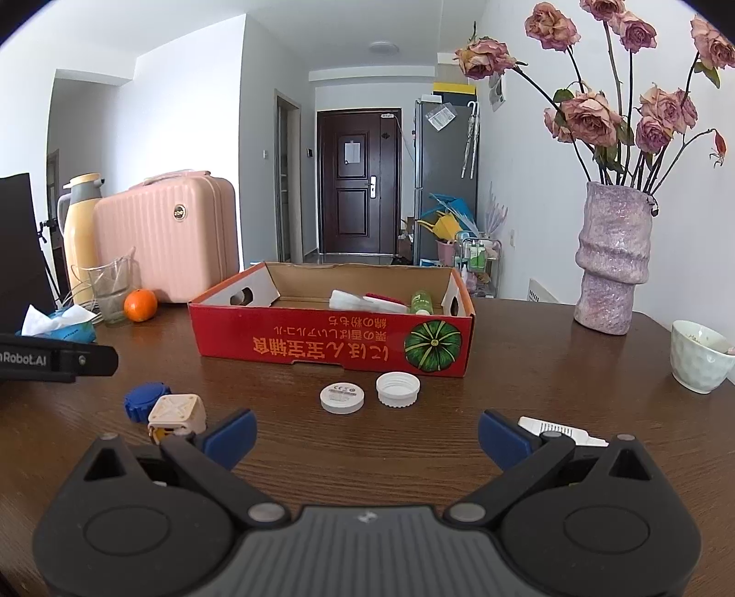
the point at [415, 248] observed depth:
10 ft
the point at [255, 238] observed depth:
10 ft
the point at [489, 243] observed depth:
6 ft
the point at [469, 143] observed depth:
8 ft
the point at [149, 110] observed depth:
7 ft
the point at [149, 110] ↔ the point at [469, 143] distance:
10 ft
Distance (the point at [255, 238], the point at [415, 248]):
5 ft
